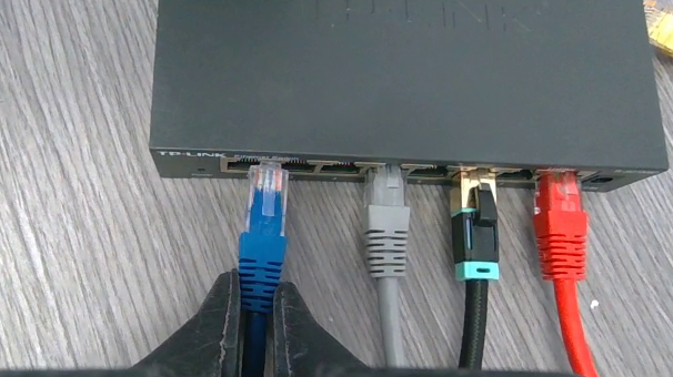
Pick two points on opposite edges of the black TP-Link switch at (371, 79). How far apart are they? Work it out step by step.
True size ≈ 15.6 cm
Endpoints: (154, 79), (653, 79)
Size in pixels = 653 - 154 = 499 px
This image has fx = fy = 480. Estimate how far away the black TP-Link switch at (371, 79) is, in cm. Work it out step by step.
Depth = focal length · true size / size in pixels = 480 · 15.6 / 499 = 15.0 cm
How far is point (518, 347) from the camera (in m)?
0.157
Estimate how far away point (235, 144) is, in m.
0.135
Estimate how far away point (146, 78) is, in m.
0.164
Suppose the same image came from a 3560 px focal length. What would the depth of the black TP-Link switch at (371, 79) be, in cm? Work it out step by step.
Depth = focal length · true size / size in pixels = 3560 · 15.6 / 499 = 111.3 cm
